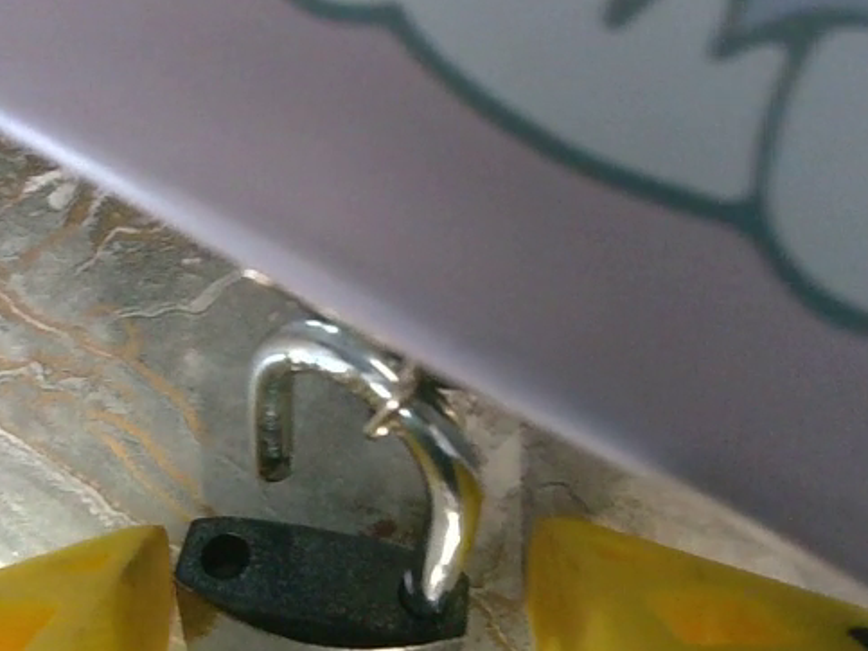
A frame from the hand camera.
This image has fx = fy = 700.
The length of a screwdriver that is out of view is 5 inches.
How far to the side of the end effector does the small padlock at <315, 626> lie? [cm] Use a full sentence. Taken left-right from the claw, the small padlock at <315, 626> is located 0.4 cm to the left.
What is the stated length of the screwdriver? The stated length of the screwdriver is 5 inches.
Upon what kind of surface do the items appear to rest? A grey, marble-patterned surface
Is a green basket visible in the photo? No, there is no green basket visible in the photo.
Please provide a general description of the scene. An open padlock-like object with a shiny curved metal shackle and a dark body lies between two yellow gripper fingers. A pale purple item printed with cartoon-like outlines covers the upper part of the view. Beneath them is a grey surface with a veined, marble-like pattern.
